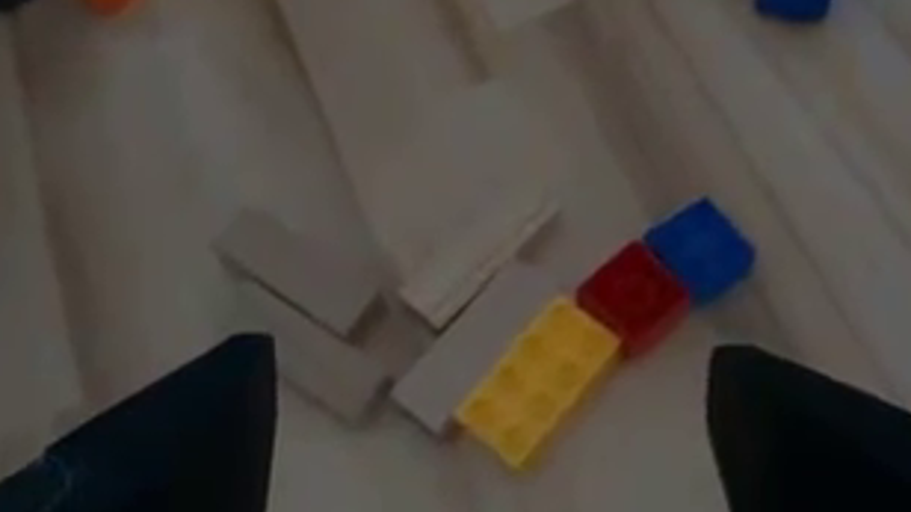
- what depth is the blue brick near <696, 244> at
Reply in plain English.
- Maybe 379 mm.
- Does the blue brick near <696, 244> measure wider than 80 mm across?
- no
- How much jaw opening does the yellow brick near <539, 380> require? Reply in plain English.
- About 31 mm across.
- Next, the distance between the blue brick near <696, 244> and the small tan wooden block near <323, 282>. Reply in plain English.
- Just about 151 mm.
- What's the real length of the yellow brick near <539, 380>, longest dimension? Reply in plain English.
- around 62 mm
